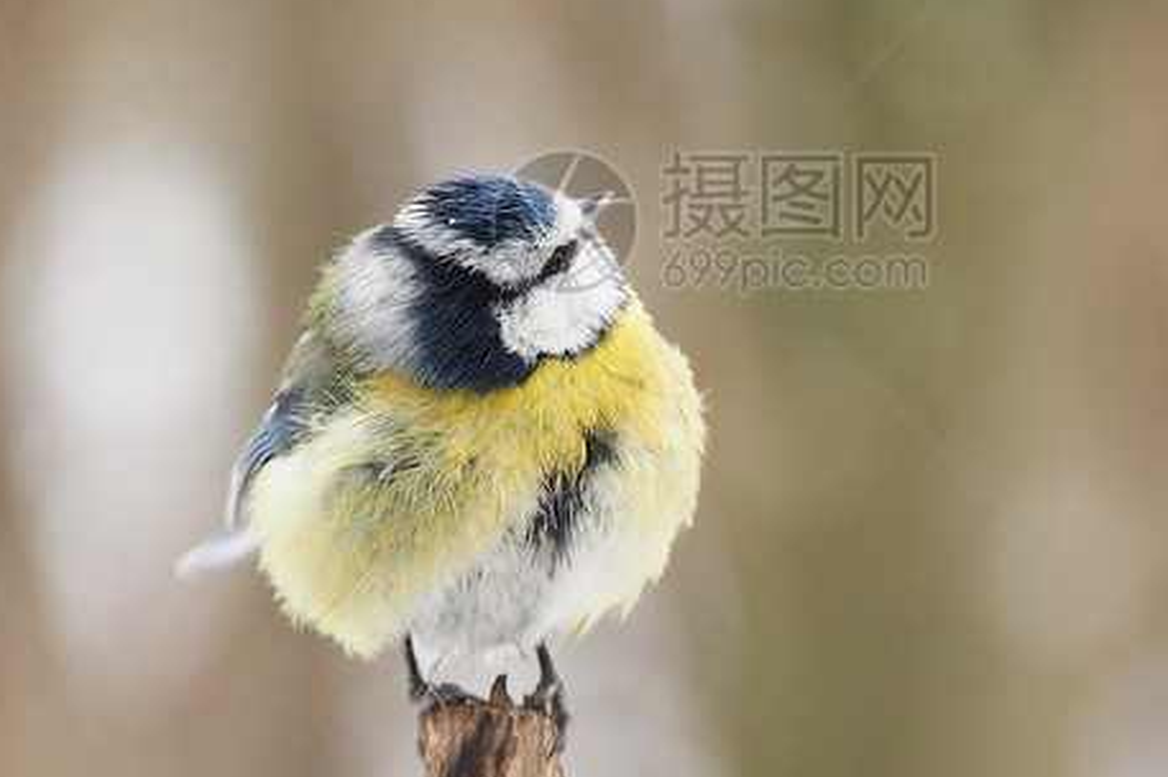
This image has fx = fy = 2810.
The bird is at a depth of 39 cm.
Measured from the camera, point (407, 619) is 38 cm away.
Relative to the camera, point (512, 635) sits at a depth of 38 cm.
The scene depth at point (563, 525) is 39 cm.
